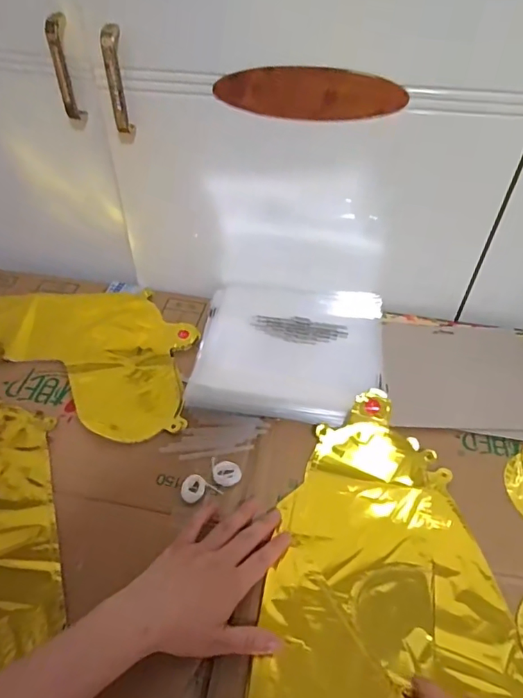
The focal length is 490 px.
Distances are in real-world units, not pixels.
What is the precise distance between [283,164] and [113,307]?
0.29 metres

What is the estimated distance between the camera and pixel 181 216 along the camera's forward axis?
2.069ft

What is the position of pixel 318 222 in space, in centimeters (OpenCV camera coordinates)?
(7.4, -16.5, 63.5)

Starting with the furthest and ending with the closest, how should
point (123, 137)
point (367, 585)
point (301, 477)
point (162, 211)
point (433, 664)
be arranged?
point (162, 211), point (123, 137), point (301, 477), point (367, 585), point (433, 664)

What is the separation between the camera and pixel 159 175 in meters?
0.58

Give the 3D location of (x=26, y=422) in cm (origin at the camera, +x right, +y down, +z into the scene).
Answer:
(-26.1, 8.1, 54.0)

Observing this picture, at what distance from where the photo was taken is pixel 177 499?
480mm

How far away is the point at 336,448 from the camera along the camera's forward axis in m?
0.51

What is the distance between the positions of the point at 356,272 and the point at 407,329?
0.11 metres

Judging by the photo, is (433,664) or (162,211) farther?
(162,211)

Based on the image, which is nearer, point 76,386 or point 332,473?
point 332,473

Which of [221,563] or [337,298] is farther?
[337,298]

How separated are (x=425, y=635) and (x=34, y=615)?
12.76 inches

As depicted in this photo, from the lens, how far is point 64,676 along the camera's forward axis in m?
0.32

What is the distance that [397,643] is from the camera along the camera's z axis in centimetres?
39.2

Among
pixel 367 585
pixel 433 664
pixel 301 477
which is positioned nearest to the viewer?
pixel 433 664

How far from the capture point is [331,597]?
1.371 feet

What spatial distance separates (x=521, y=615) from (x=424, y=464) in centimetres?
14.8

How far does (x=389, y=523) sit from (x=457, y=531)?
63mm

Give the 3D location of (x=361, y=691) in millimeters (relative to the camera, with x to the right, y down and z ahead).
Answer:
(76, 261, 372)

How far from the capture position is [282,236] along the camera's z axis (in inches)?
25.40

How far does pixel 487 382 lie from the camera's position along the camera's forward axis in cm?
63.2

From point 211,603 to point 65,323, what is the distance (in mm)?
405
